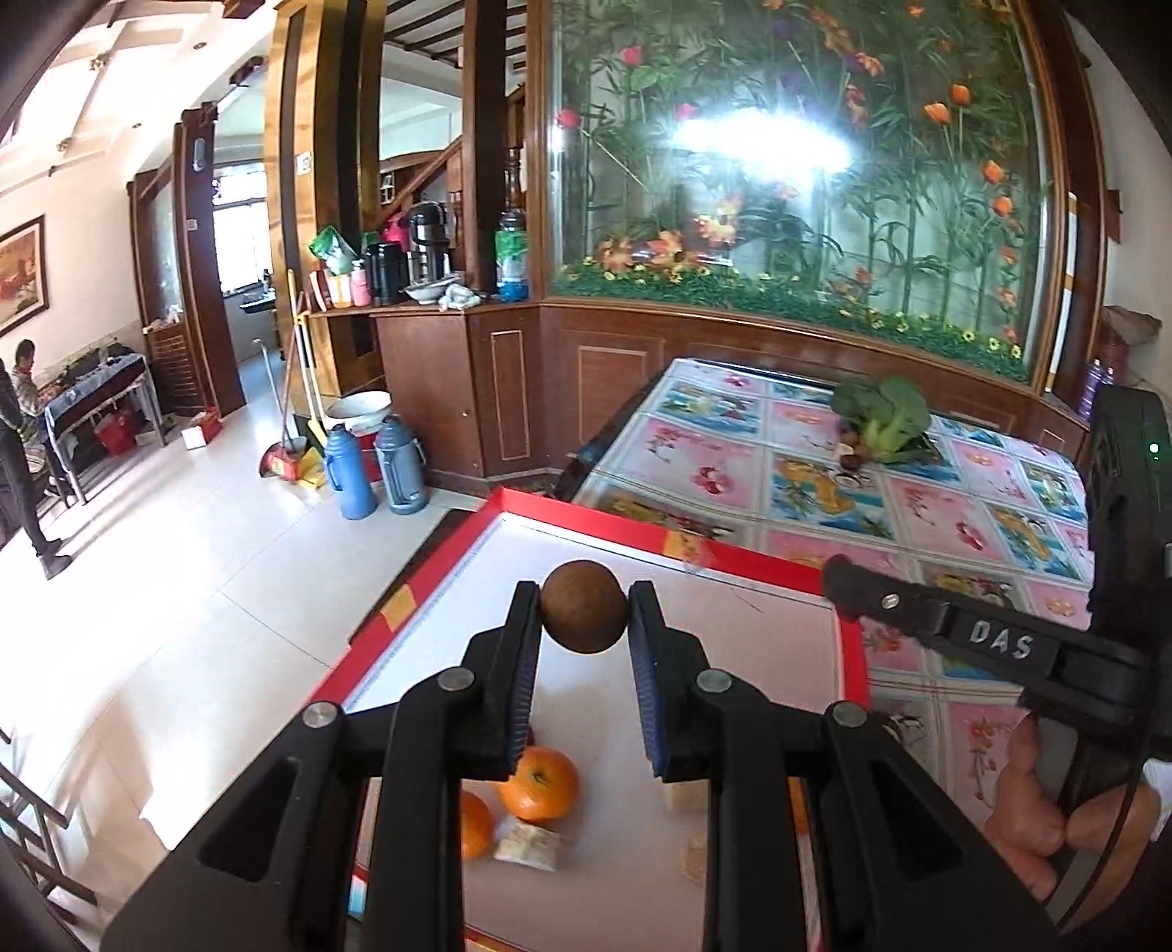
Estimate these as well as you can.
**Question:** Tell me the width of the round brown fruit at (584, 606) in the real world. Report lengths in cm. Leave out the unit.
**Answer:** 2.1

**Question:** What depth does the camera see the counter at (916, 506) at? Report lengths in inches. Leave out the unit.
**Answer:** 14.3

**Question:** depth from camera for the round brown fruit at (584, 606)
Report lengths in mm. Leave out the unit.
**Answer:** 102

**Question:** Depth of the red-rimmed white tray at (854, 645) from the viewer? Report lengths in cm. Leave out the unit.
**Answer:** 21.4

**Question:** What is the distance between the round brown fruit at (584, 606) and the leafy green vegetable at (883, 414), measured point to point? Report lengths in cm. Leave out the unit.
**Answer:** 47.0

